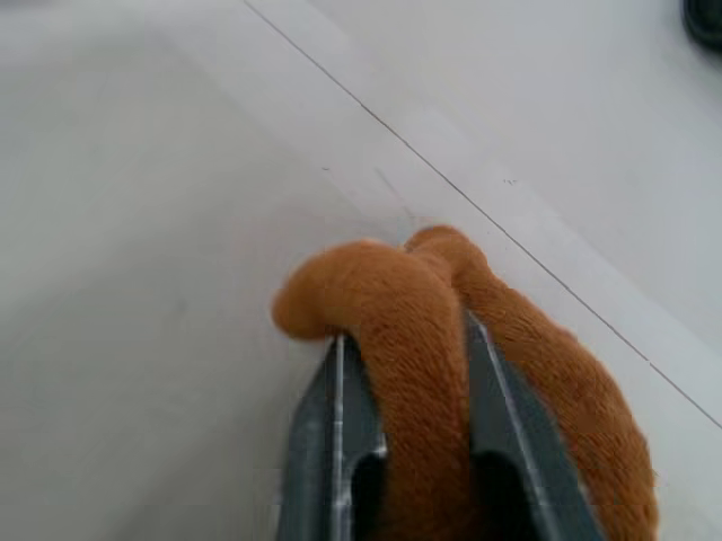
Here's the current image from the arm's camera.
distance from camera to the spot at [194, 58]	14.6 cm
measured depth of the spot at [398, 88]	16.9 cm
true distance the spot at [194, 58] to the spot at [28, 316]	9.7 cm
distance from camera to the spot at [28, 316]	9.7 cm
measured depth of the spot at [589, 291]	15.0 cm
